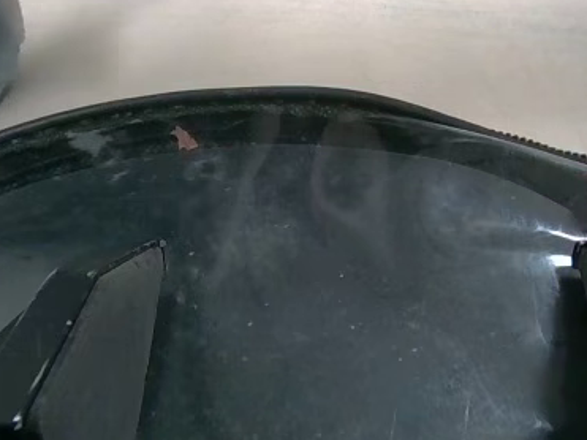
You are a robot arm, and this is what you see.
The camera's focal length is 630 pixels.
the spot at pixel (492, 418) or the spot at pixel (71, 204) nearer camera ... the spot at pixel (492, 418)
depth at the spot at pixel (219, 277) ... 11.0 cm
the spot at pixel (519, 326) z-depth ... 10.0 cm
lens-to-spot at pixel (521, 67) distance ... 15.9 cm
